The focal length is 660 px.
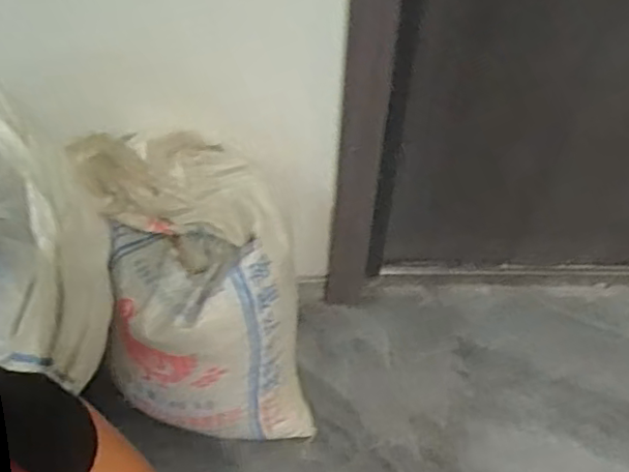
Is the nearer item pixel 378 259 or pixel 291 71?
pixel 291 71

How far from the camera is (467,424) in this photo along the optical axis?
57.85 inches

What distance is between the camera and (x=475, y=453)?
142.8cm

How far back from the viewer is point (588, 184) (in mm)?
1575

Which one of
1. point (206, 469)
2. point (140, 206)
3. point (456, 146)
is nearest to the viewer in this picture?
point (140, 206)

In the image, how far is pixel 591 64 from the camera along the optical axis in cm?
132.6

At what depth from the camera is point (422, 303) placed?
1.715m

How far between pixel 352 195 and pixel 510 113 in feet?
1.284

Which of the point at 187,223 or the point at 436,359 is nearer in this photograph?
the point at 187,223

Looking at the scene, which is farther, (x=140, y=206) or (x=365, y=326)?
(x=365, y=326)

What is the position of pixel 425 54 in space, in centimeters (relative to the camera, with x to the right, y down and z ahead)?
(21.0, -34.4, 124.4)

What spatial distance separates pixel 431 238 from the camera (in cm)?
167.9

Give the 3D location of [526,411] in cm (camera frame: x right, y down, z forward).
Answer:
(48.0, 39.8, 149.2)

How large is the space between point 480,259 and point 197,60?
979 mm

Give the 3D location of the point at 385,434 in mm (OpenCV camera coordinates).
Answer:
(158, 441, 1463)

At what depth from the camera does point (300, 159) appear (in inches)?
54.88

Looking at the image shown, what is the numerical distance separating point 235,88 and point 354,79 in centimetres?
28.4

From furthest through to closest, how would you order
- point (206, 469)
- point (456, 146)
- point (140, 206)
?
point (456, 146)
point (206, 469)
point (140, 206)

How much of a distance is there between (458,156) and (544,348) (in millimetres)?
511

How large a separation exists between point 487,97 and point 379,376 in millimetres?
673

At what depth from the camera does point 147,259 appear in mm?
1207

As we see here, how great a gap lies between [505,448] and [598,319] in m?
0.457

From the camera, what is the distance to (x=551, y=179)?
5.182 feet
